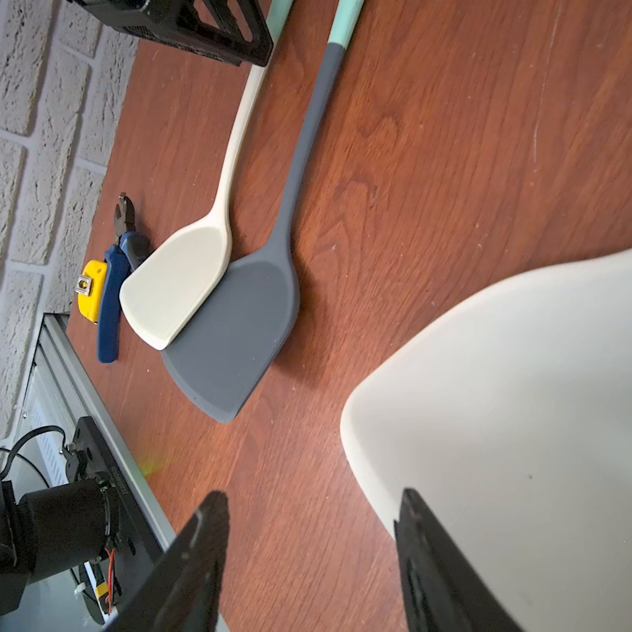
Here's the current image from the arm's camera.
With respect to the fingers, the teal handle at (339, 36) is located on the right.
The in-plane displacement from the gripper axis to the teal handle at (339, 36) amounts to 0.013 m right and 0.127 m up.
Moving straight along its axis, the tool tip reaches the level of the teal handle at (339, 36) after 0.175 m.
